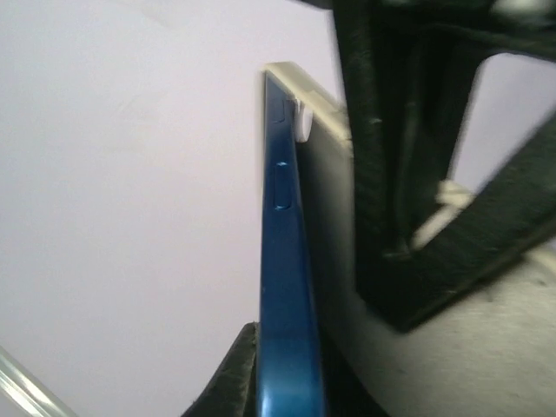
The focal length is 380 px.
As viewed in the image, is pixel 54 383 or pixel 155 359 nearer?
pixel 155 359

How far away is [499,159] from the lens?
406mm

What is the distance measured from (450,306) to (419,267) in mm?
13

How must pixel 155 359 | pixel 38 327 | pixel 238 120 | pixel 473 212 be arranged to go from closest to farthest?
pixel 473 212
pixel 238 120
pixel 155 359
pixel 38 327

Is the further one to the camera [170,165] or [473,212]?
[170,165]

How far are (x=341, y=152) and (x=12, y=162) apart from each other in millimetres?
615

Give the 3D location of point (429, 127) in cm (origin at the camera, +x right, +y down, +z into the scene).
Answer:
(3.3, -1.8, 8.1)

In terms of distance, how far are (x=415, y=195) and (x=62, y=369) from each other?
0.678 metres

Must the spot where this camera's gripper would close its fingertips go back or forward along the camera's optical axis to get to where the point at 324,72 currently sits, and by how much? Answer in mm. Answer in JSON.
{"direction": "forward", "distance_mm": 338}

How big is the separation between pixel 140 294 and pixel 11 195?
0.829ft

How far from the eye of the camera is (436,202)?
0.080m

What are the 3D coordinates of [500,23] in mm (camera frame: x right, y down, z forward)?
(34, -29, 57)

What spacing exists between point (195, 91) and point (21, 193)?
0.320 m

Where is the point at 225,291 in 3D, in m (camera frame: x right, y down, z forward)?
(-0.071, 0.112, 0.509)

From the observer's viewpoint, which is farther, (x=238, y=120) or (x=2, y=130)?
(x=2, y=130)

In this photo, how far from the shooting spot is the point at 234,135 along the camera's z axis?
474 millimetres

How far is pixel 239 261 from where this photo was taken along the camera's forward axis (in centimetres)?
49.8

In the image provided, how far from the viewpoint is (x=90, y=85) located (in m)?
0.509

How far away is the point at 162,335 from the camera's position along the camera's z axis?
0.540m

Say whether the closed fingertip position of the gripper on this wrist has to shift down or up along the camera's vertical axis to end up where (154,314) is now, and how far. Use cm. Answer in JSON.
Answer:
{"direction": "down", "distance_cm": 11.8}

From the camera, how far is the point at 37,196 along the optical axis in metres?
0.554

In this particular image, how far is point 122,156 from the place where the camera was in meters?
0.513

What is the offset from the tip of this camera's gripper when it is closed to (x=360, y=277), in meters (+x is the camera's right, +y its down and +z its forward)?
(0.017, -0.019, -0.010)

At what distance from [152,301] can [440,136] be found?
0.522m

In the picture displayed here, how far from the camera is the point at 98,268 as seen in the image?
548 mm

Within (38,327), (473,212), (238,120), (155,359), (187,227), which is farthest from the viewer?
(38,327)

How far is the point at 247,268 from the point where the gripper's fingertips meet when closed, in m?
0.406
